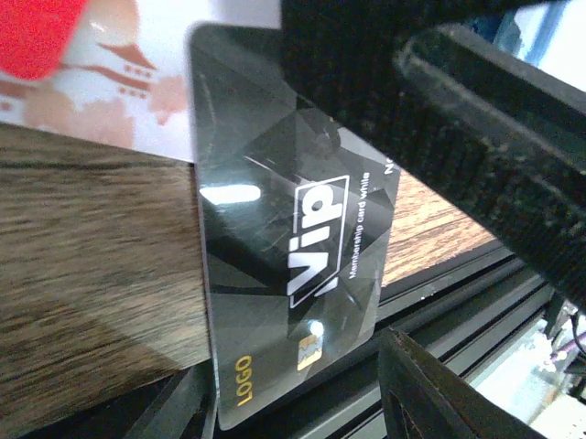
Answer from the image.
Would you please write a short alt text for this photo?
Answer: A close-up, tilted view of a dark VIP card on a wooden surface, with black gripper parts around the edges.
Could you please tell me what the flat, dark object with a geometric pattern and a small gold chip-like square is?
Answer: It is a VIP membership card.
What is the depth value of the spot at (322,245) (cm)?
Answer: 8.3 cm
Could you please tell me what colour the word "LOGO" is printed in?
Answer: The word "LOGO" is printed in a yellow-gold colour.
